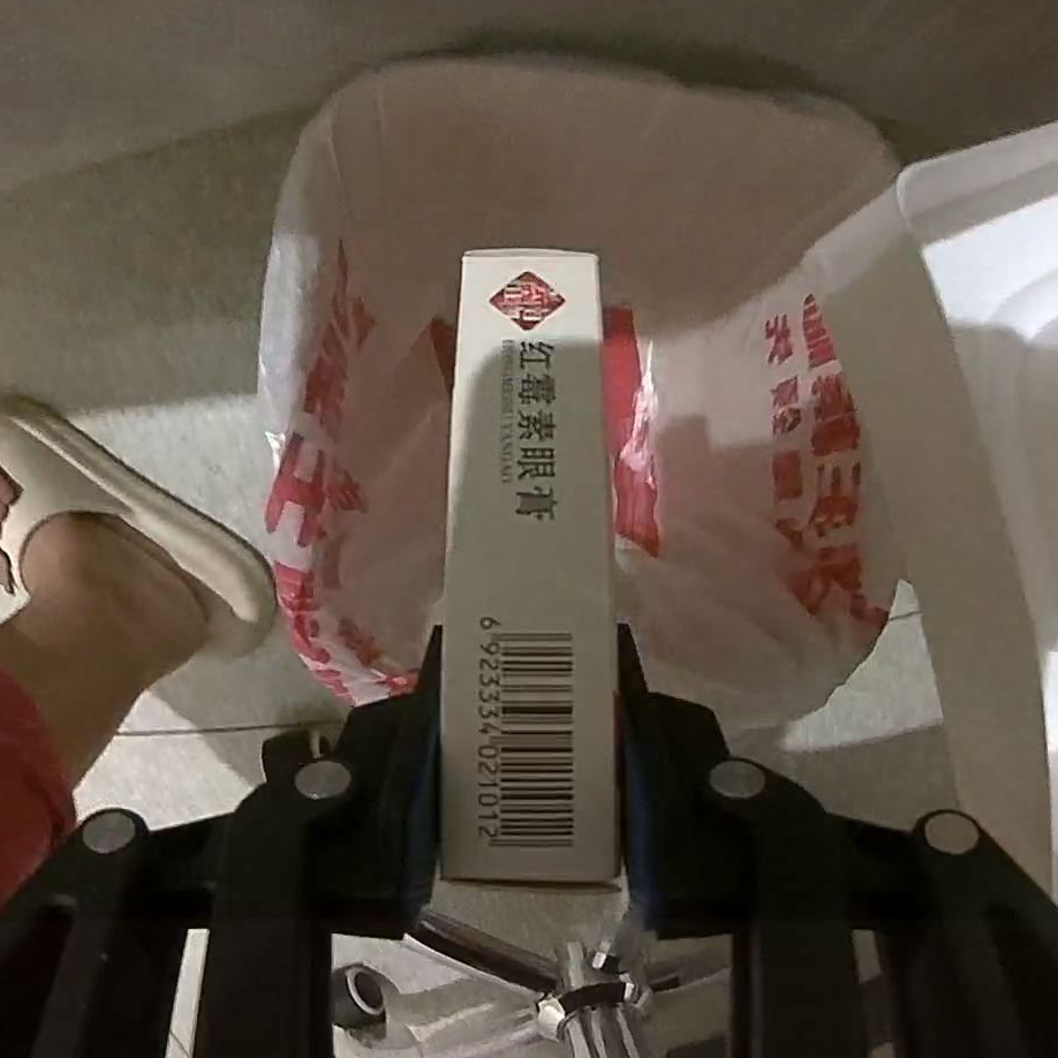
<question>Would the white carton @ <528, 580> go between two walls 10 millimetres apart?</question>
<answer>no</answer>
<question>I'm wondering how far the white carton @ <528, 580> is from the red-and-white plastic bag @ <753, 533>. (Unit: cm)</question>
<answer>25.8 centimetres</answer>
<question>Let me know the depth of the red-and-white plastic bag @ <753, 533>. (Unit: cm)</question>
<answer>33.1 centimetres</answer>
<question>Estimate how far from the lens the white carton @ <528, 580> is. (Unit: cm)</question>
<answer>9.6 centimetres</answer>
